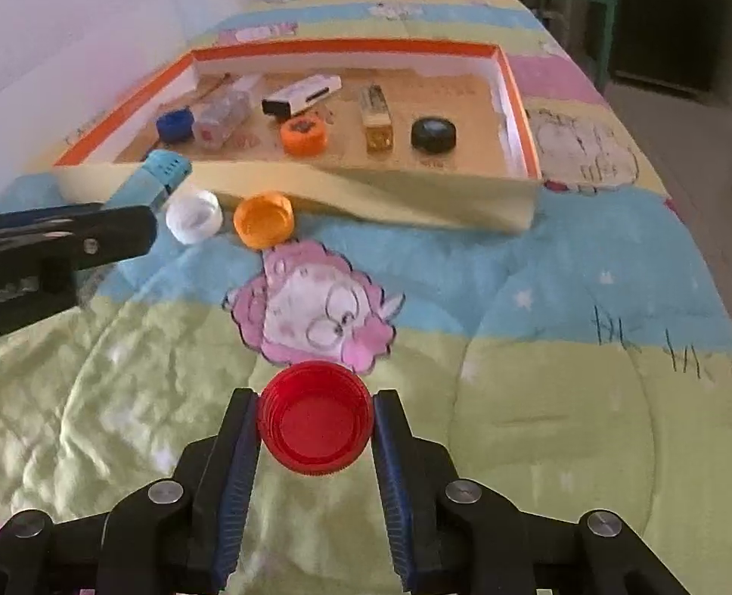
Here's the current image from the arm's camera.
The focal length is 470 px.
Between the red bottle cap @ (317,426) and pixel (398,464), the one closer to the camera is pixel (398,464).
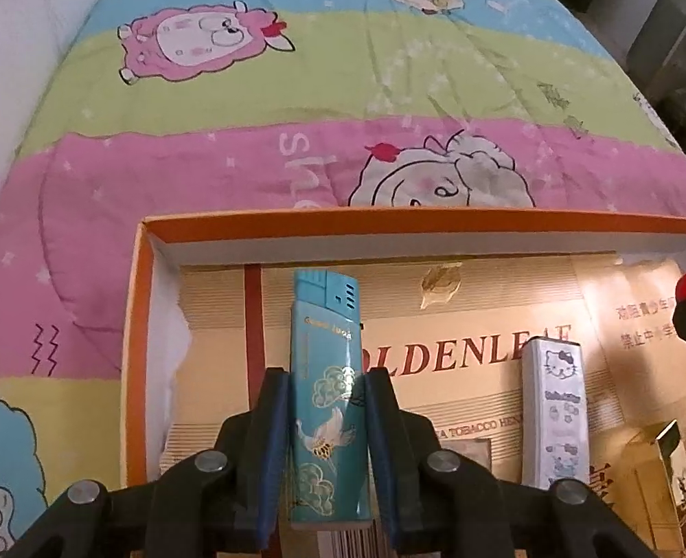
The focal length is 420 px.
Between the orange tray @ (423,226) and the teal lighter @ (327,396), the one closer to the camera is the teal lighter.
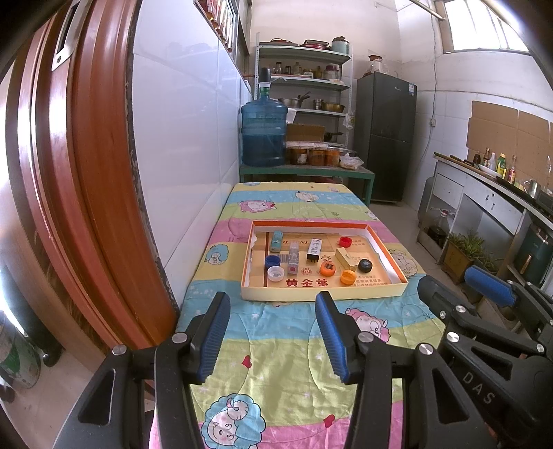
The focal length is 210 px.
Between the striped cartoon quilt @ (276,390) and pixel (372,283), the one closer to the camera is the striped cartoon quilt @ (276,390).
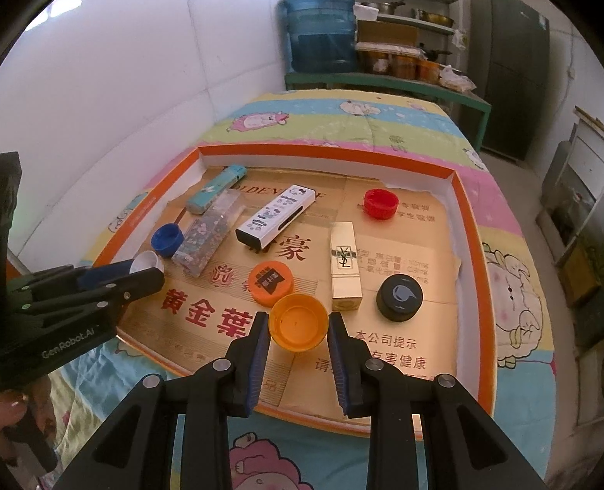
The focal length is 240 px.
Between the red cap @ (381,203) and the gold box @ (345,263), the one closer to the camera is the gold box.
